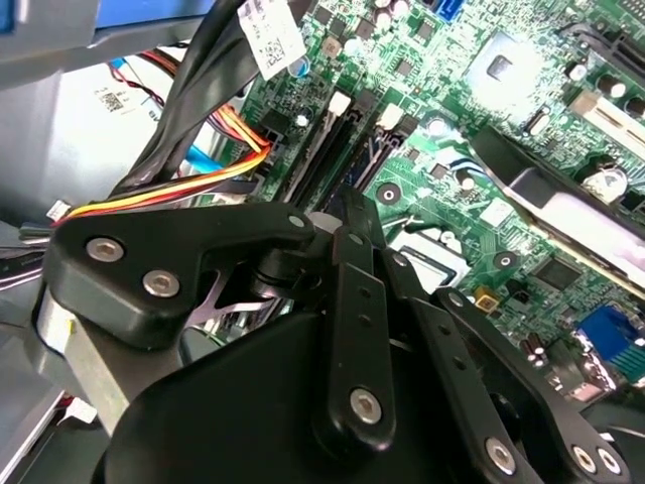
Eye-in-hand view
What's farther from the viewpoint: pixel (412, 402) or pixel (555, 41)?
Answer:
pixel (555, 41)
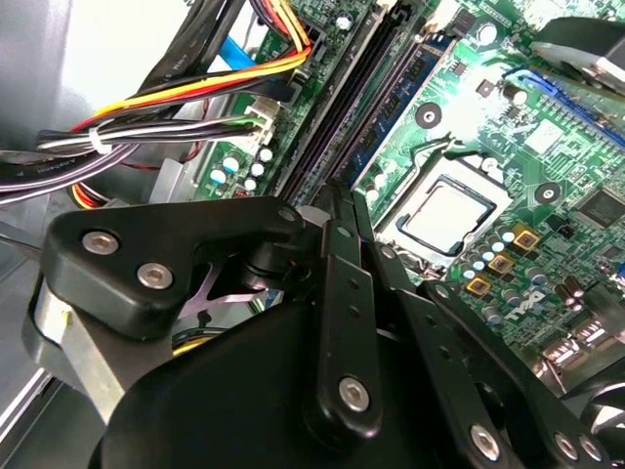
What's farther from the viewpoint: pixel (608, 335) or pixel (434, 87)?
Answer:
pixel (608, 335)
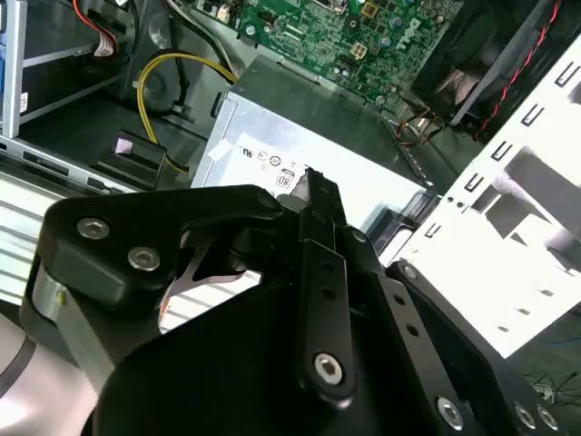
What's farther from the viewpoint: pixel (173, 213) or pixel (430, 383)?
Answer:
pixel (173, 213)
